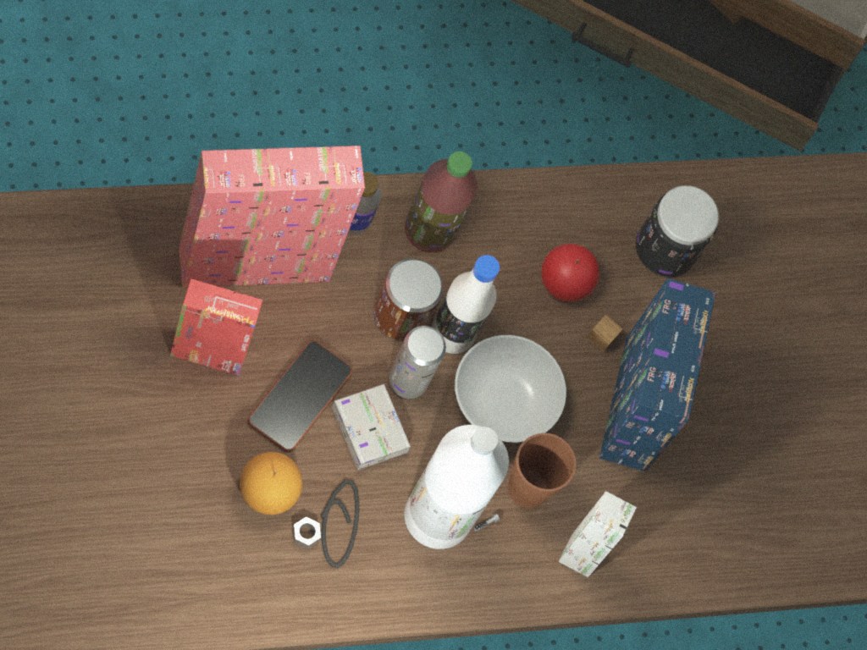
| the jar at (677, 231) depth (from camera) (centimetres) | 351 |
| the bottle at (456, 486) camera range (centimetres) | 321 |
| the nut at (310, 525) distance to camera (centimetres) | 340 |
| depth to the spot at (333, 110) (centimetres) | 465 |
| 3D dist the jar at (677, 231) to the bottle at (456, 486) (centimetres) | 52 |
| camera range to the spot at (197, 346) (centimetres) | 341 |
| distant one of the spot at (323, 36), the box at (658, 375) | spot at (323, 36) |
